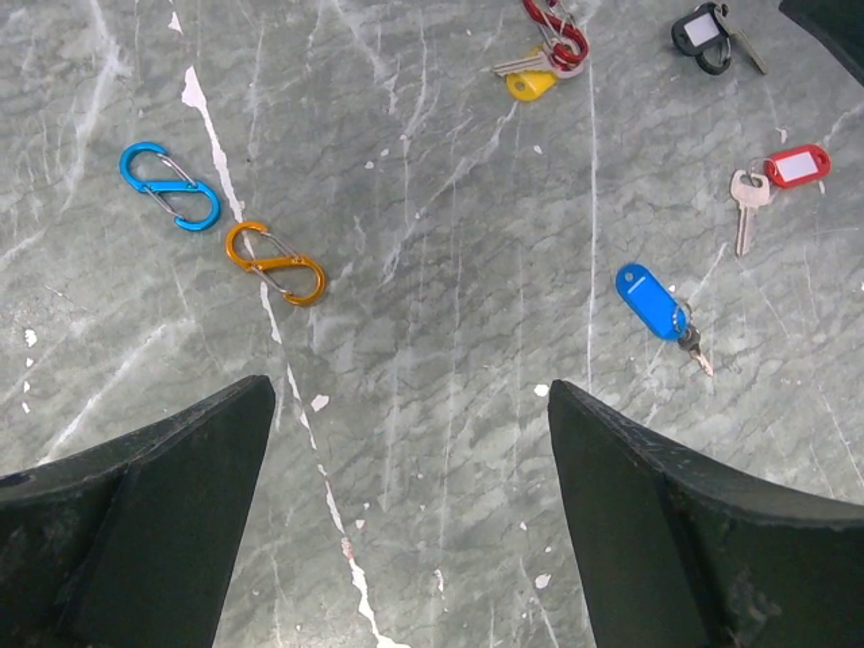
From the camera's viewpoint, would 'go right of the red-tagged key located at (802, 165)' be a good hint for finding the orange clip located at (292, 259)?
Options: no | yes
no
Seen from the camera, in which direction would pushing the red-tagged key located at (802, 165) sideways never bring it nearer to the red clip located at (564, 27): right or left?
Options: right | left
right
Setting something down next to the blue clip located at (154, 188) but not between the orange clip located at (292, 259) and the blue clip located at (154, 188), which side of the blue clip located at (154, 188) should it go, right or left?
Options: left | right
left
